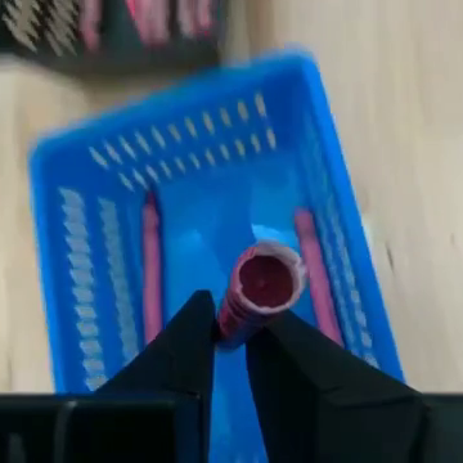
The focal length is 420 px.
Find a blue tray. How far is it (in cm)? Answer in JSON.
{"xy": [107, 193], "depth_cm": 19.5}
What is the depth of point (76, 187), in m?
0.176
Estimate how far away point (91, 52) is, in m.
0.175
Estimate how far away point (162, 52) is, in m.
0.172
